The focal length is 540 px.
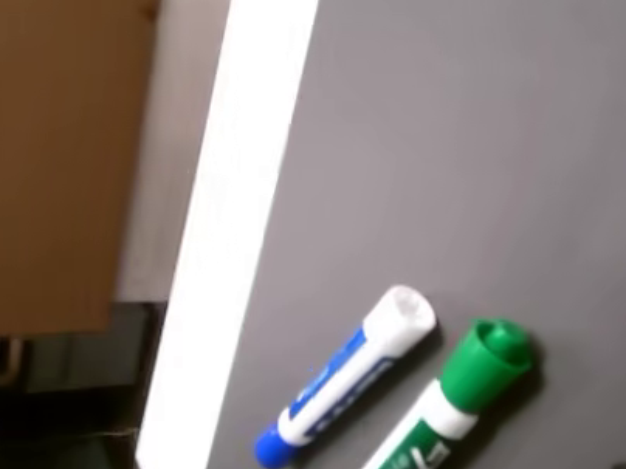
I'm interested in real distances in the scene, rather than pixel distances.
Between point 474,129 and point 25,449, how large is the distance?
264.4 cm

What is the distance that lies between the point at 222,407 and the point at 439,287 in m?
0.187

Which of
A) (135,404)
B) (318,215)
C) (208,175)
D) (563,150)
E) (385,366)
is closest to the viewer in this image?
(563,150)

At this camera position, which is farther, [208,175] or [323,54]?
[208,175]

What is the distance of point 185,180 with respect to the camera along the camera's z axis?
0.684 m

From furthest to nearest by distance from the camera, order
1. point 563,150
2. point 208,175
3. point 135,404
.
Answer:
1. point 135,404
2. point 208,175
3. point 563,150

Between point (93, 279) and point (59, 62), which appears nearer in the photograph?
point (59, 62)

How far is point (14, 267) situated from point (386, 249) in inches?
20.81

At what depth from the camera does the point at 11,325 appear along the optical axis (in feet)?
2.025

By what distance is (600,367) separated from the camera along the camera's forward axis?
0.437 ft

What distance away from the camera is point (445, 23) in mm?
191

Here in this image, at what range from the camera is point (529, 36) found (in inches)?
6.32

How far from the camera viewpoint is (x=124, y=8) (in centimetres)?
59.0

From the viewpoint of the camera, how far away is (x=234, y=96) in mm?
344

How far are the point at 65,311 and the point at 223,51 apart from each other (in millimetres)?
425

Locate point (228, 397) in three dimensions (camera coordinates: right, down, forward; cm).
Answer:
(-4.9, 9.5, 31.2)

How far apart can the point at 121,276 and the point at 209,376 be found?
0.381 metres

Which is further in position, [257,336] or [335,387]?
[257,336]

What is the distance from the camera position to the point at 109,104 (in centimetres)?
60.7

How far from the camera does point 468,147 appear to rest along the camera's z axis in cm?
17.6

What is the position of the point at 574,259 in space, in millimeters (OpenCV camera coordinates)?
(70, 7, 142)

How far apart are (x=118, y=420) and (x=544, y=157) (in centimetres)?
270.9

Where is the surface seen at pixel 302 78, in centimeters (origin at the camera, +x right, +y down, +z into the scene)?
(-0.5, -7.8, 27.2)
